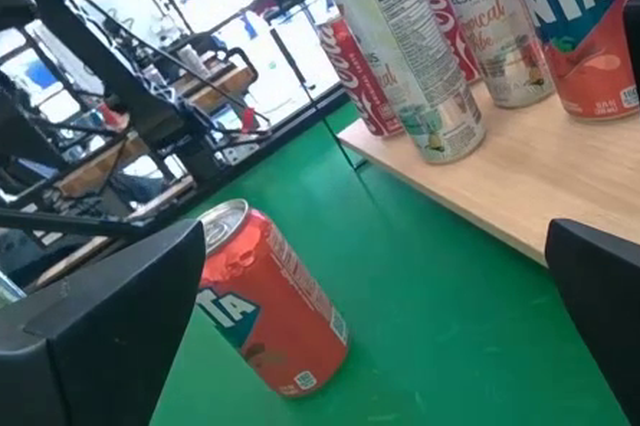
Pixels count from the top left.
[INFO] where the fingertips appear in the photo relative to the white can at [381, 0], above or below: below
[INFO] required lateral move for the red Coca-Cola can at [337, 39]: left
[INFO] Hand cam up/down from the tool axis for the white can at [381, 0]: up
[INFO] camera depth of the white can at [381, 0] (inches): 11.6
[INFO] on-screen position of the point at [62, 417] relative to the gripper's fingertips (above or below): below
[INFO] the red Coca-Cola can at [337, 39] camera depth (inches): 15.6
